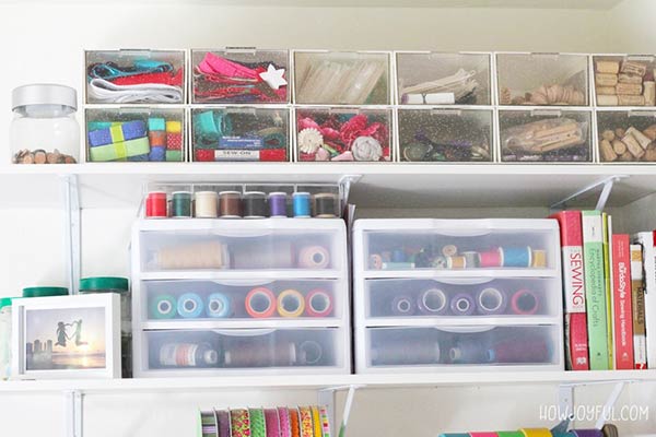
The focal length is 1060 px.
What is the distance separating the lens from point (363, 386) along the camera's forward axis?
173 centimetres

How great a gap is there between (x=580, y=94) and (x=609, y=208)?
14.2 inches

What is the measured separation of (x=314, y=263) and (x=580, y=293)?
0.45 meters

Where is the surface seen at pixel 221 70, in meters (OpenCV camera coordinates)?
(-0.18, -0.25, 1.78)

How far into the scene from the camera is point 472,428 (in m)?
2.05

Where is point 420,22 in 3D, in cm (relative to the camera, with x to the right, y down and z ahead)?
(19, -40, 214)

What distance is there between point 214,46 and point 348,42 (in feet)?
0.87

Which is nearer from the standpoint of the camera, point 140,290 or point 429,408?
point 140,290

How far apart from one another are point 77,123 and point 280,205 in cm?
38

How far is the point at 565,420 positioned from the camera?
1.98 meters

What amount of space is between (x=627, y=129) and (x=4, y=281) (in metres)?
1.18

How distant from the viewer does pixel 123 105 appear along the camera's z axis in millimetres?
1757

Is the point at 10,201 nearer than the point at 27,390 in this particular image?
No

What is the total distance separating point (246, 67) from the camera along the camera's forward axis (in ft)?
5.86

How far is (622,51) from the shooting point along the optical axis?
212 centimetres

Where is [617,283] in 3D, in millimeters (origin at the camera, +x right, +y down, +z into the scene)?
(490, 110, 1793)

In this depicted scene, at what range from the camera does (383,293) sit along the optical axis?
5.81ft

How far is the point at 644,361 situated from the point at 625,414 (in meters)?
0.33

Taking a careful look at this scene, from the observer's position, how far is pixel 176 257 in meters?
1.75

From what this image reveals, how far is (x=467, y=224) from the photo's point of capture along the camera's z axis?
1.80 meters
